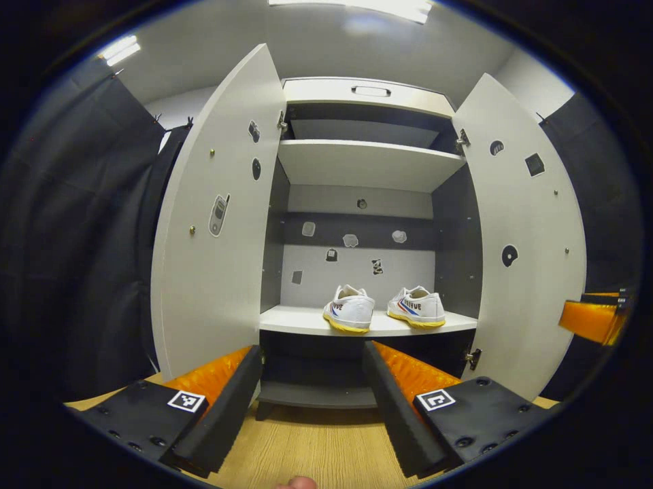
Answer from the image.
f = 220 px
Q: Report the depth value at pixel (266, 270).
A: I'd estimate 0.509 m.
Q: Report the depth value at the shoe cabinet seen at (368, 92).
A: I'd estimate 0.484 m.
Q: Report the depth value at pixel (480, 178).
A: I'd estimate 0.382 m.
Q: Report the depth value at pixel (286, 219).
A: I'd estimate 0.702 m.
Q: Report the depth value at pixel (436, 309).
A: I'd estimate 0.342 m.
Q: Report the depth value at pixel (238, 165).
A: I'd estimate 0.266 m.
